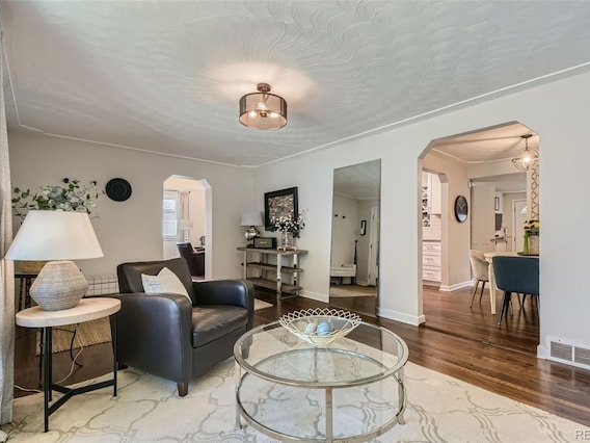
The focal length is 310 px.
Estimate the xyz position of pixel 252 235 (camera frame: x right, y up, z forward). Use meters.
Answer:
(-0.80, -0.27, 6.07)

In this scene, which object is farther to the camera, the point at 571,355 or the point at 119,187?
the point at 119,187

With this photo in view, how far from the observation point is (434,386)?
2142mm

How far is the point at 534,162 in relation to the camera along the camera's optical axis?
4.65m

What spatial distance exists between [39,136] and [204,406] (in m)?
4.41

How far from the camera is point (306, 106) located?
3.21 m

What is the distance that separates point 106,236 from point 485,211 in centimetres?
700

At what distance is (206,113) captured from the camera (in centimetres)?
347

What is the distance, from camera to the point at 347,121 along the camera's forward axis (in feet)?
11.8

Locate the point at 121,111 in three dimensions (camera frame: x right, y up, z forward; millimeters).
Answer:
(-1858, 1174, 3425)

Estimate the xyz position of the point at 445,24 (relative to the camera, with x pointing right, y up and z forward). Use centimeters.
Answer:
(93, 121, 187)

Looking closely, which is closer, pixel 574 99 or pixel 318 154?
pixel 574 99

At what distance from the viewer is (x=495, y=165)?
18.4 feet

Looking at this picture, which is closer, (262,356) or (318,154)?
(262,356)

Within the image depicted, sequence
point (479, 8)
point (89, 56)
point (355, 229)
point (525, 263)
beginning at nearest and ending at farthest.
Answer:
1. point (479, 8)
2. point (89, 56)
3. point (525, 263)
4. point (355, 229)

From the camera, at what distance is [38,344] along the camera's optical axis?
307cm

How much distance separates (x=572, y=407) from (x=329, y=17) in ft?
9.22

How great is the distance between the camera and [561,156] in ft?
8.18

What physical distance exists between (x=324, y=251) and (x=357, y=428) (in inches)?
128

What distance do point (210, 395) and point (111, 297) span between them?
102cm

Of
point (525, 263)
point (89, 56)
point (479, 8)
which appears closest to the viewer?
point (479, 8)

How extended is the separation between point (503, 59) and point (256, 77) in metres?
1.91

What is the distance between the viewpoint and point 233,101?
123 inches
